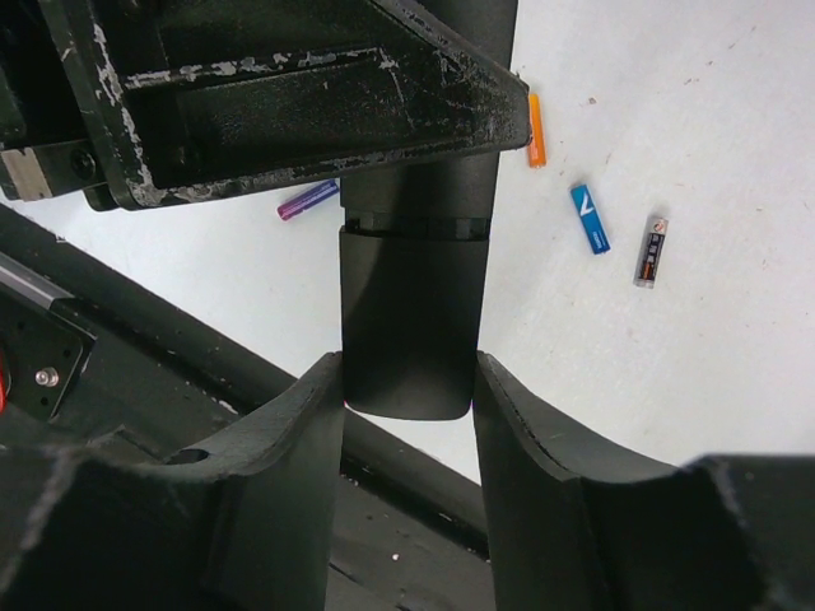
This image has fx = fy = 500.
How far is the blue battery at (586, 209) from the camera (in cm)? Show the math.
Real size ≈ 4.3 cm
Edges: (576, 185), (603, 252)
Size in pixels = √((603 − 576)² + (252 − 185)²) = 72 px
Distance from the camera = focal length × real size ÷ size in pixels = 500 × 4.3 ÷ 72 = 29.9 cm
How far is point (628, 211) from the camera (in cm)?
30.7
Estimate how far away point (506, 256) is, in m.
0.317
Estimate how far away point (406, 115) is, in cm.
9.9
